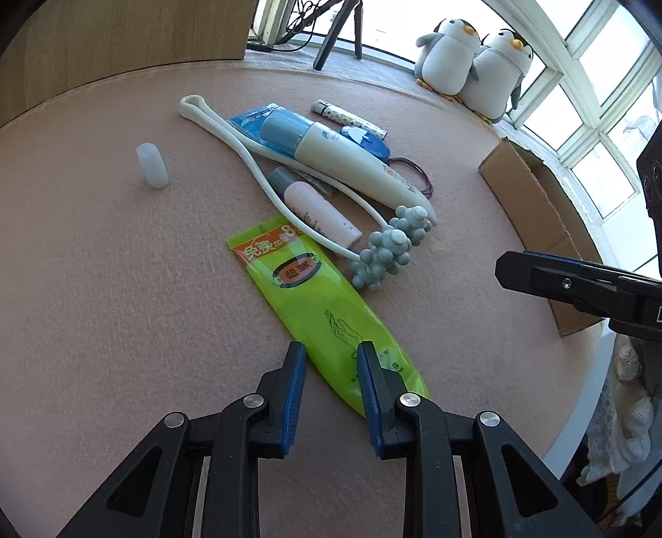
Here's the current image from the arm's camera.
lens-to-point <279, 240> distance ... 5.9 inches
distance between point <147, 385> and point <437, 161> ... 13.1 inches
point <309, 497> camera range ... 3.6 inches
